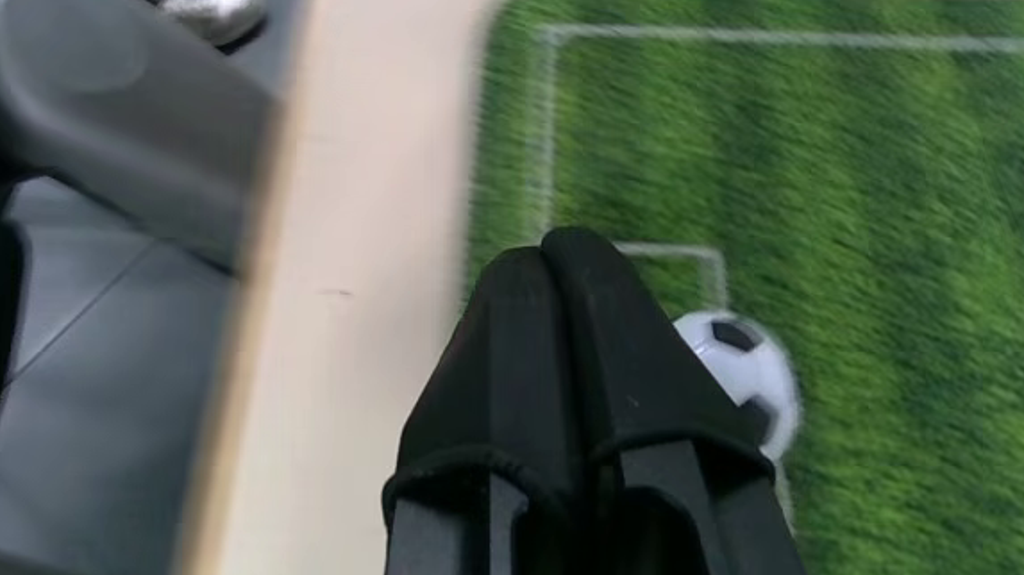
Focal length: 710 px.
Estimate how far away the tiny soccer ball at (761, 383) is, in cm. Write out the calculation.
True size ≈ 2.0 cm
Edge pixels: (711, 311), (797, 434)
Apparent size = √((797 − 711)² + (434 − 311)²) = 150 px
Distance = focal length × true size ÷ apparent size = 710 × 2.0 ÷ 150 = 9.5 cm
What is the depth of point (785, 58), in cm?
14.4
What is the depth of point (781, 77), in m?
0.142
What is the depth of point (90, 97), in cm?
31.1
